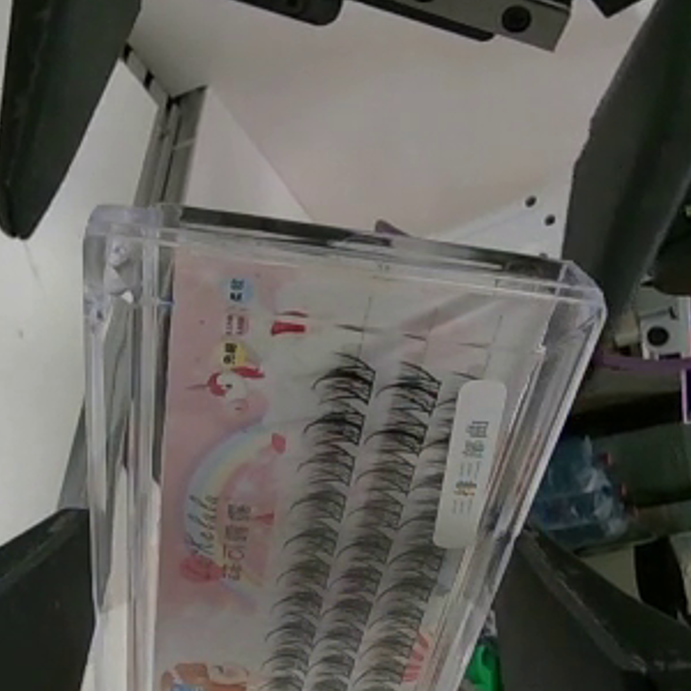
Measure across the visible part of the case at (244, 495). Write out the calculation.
True size ≈ 6.0 cm
Edge pixels: (89, 479), (520, 526)
Size in the image = sqrt((520 - 89)^2 + (526 - 479)^2) = 434 px
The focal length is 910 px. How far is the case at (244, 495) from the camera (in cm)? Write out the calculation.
Distance = focal length * true size / size in the image = 910 * 6.0 / 434 = 12.6 cm
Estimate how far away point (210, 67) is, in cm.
77.8
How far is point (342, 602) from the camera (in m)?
0.138
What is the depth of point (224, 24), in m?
0.740
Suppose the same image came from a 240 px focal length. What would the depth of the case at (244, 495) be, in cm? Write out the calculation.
Distance = focal length * true size / size in the image = 240 * 6.0 / 434 = 3.3 cm
